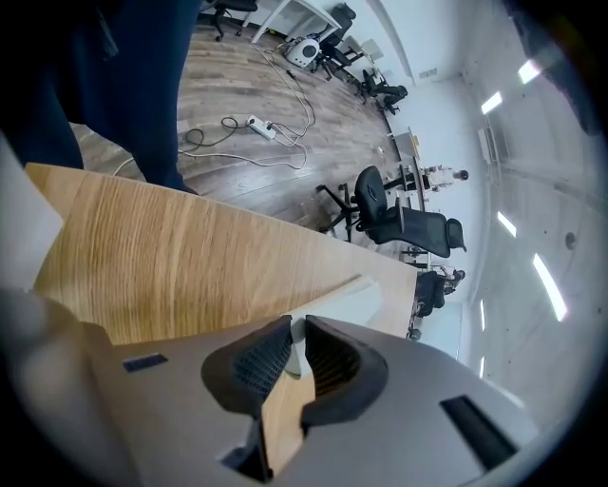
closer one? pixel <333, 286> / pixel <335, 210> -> Going with pixel <333, 286>.
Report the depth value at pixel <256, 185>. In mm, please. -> Around 888 millimeters.
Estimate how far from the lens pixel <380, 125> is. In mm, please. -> The camera is 3013 millimeters from pixel <380, 125>.
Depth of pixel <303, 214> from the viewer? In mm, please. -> The camera is 1144 millimeters from pixel <303, 214>.
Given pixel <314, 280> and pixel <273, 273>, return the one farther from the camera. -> Pixel <314, 280> is more distant.
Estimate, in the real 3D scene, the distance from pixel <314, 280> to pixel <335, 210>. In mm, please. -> 1376 millimeters
